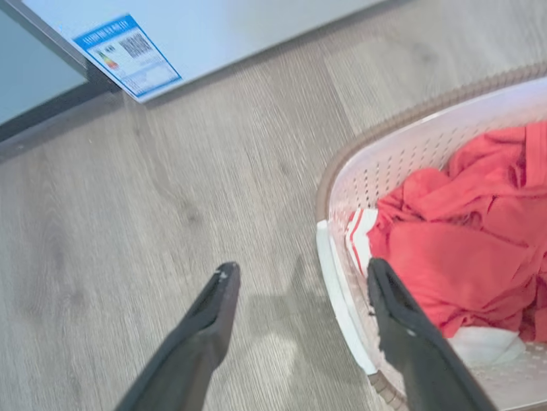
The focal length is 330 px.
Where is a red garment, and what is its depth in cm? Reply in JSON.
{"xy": [498, 242], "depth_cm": 29.6}
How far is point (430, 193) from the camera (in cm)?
31.6
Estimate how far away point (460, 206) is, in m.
0.305
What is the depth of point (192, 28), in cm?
35.5
